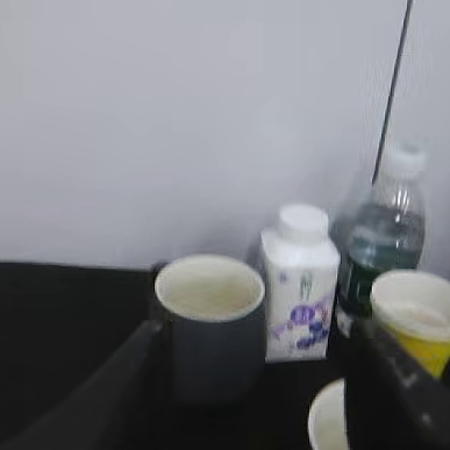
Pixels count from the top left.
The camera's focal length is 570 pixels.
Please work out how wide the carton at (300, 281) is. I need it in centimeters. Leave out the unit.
5.4
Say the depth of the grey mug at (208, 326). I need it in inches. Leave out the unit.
14.9
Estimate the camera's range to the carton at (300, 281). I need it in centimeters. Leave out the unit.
43.8
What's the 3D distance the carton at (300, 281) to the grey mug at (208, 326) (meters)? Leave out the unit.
0.092
